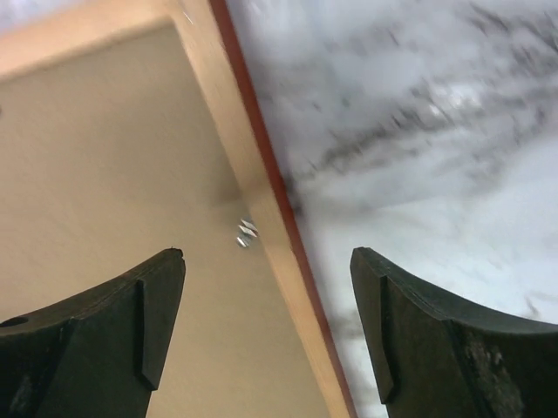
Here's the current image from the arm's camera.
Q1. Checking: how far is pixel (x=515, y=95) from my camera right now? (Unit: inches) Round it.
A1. 5in.

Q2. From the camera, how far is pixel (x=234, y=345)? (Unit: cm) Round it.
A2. Roughly 25cm.

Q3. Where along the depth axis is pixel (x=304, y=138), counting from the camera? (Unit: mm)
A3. Somewhere near 153mm.

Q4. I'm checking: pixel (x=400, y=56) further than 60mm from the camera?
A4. yes

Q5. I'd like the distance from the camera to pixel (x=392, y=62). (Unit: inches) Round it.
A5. 5in from the camera.

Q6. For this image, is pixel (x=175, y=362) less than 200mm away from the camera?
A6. no

